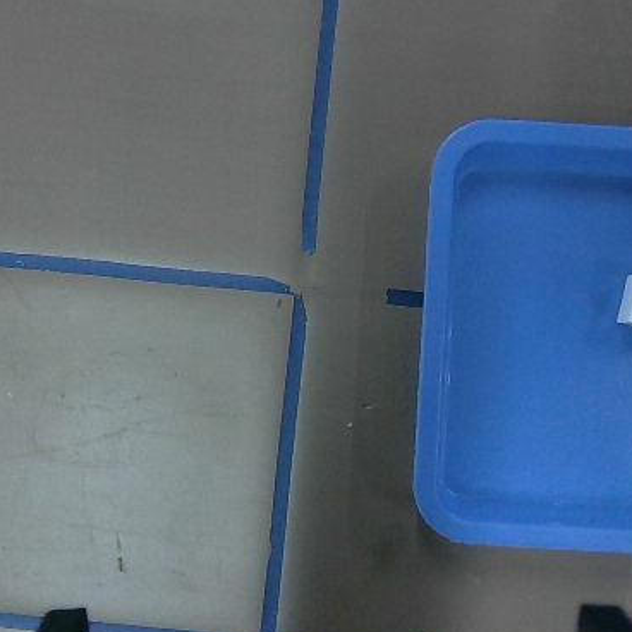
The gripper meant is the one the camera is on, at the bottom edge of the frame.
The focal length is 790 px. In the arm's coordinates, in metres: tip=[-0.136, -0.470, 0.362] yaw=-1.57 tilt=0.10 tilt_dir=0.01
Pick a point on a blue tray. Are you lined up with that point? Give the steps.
Blue tray: at (577, 430)
Going straight down, the gripper lands at: (296, 411)
Error right in the image ≈ 0.186 m
Error up in the image ≈ -0.014 m
Image right, in the arm's axes = (cos(yaw), sin(yaw)) = (cos(-1.57), sin(-1.57)) = (0.001, -1.000)
Image up, in the arm's axes = (-sin(yaw), cos(yaw)) = (1.000, 0.001)
Move = error right × image right + error up × image up = 0.186 × (0.001, -1.000) + (-0.014) × (1.000, 0.001) = (-0.014, -0.186) m
New position = tip + move = (-0.136, -0.470) + (-0.014, -0.186) = (-0.150, -0.656) m
Distance to move = √((-0.014)² + (-0.186)²) = 0.187 m
Lined up (within 0.02 m)? 0.187 ≥ 0.02, so no
